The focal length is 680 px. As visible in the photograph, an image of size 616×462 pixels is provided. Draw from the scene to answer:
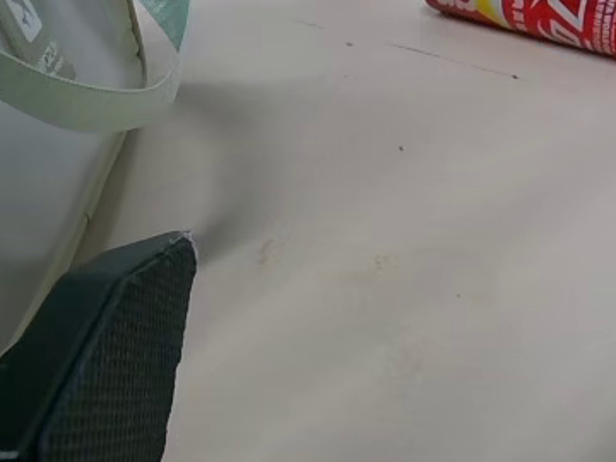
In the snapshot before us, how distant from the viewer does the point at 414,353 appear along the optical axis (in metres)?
0.198

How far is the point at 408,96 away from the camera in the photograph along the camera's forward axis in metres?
0.334

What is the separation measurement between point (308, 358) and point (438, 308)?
4.4 centimetres

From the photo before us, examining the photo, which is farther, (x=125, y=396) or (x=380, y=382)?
(x=380, y=382)

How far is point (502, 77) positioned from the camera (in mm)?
345

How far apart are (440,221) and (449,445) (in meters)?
0.098

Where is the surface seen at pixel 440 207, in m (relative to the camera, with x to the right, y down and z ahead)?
(0.051, -0.009, 0.255)

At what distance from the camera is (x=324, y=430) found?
0.179 metres

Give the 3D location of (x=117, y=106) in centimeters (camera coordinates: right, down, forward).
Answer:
(-4.8, -3.2, 17.5)

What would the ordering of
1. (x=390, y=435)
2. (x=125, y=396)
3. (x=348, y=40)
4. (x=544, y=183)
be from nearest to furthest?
(x=125, y=396), (x=390, y=435), (x=544, y=183), (x=348, y=40)

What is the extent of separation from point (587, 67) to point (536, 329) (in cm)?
20.3

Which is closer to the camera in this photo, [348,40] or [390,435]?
[390,435]

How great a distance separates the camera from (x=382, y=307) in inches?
8.46

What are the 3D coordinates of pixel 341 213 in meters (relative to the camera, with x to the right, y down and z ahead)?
(0.013, -0.007, 0.256)

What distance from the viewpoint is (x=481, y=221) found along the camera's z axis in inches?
9.69

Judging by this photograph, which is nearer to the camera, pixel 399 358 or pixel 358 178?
pixel 399 358

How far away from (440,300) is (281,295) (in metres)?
0.051

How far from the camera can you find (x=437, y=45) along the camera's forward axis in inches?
14.95

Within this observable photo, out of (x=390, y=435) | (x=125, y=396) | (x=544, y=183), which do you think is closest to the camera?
(x=125, y=396)

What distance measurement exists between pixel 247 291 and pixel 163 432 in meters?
0.136

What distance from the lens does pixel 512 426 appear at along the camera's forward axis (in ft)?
0.566

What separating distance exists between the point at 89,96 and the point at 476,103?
0.210m

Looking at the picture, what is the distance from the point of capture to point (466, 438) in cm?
17.1
